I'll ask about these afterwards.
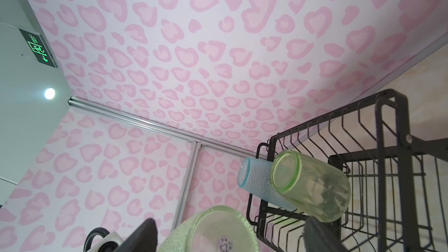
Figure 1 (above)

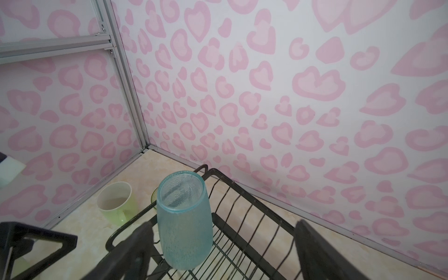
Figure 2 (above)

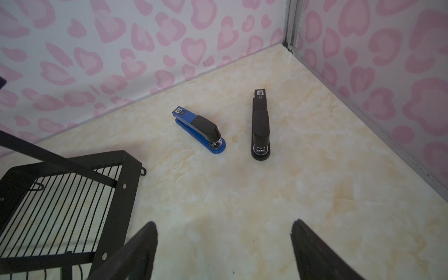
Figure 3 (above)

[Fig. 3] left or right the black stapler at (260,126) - right
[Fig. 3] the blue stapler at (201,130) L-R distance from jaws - left: 37 mm
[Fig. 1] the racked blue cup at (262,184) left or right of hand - right
